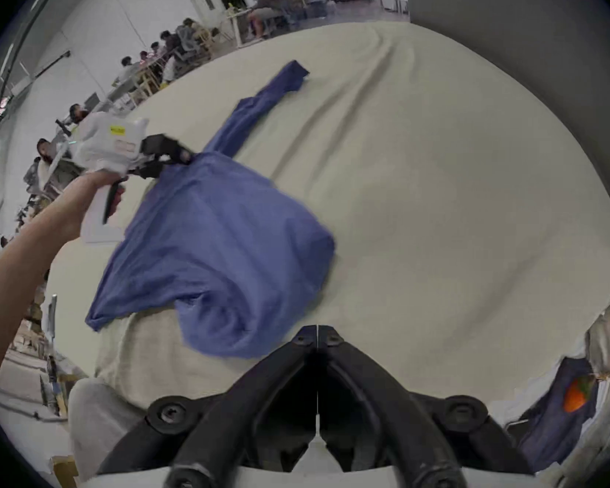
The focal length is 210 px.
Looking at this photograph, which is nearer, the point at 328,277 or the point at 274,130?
the point at 328,277

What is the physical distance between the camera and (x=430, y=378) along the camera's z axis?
5.65 inches

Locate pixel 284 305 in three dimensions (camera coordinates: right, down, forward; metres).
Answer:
(-0.020, 0.058, 0.194)

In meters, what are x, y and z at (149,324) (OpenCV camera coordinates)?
(-0.220, 0.115, 0.231)

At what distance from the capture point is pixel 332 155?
26.4 cm

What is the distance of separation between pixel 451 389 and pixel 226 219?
308 mm

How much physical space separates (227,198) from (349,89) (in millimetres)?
312

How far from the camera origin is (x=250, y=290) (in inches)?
8.01

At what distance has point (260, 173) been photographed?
280 mm

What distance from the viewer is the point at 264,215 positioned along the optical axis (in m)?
0.227

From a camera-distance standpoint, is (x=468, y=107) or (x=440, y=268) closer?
(x=440, y=268)

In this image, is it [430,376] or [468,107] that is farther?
[468,107]

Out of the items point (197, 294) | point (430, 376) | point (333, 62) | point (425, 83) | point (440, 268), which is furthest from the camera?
point (333, 62)

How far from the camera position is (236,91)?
45.0 centimetres

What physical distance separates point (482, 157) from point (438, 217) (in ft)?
0.461

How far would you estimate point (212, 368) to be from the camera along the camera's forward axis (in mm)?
190

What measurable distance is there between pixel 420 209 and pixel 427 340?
0.138 meters

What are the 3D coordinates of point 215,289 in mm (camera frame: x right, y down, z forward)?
(-101, 52, 219)

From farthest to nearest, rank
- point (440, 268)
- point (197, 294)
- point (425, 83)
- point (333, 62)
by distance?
point (333, 62) > point (425, 83) > point (197, 294) > point (440, 268)

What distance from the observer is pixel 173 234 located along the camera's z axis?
26.8cm

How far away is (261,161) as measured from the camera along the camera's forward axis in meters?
0.292

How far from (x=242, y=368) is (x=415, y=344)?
0.169 meters

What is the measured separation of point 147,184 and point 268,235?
1.225ft
